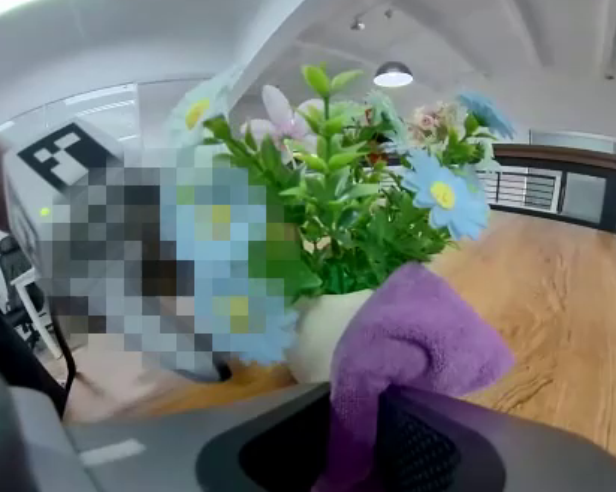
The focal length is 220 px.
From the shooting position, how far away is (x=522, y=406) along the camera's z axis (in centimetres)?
8.0

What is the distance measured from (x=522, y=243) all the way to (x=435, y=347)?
1.381 feet

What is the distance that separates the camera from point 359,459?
80mm

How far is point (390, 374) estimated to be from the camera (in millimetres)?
85

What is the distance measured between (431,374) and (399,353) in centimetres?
1.8

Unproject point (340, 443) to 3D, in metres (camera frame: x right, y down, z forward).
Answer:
(0.011, 0.091, 0.081)

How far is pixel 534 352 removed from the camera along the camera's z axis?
11.1 centimetres

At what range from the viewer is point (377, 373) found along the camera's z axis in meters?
0.086

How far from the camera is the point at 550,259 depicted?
0.234 meters

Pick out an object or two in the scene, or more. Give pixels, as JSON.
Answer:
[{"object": "purple cloth", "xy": [398, 344]}, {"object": "pot", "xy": [319, 332]}]

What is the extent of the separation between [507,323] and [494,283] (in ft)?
0.274

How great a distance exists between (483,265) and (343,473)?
315mm

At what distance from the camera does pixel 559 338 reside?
110mm

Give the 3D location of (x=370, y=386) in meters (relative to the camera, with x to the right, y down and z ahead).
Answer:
(0.025, 0.061, 0.085)

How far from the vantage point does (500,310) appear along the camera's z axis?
170mm
